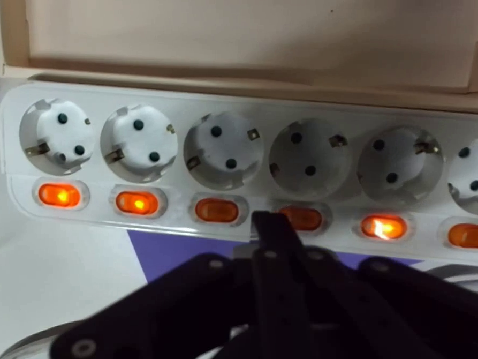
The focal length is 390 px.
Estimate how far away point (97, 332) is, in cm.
9.0
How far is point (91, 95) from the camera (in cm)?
19.2
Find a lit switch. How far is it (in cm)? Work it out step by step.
Pixel: (384, 226)
Edge pixels: (360, 225), (407, 229)
Size in pixels = √((407 − 360)² + (229 − 225)²) = 47 px
Physical size ≈ 2.3 cm
Depth = focal length × physical size / size in pixels = 390 × 2.3 / 47 = 19.1 cm
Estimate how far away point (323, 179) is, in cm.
20.3
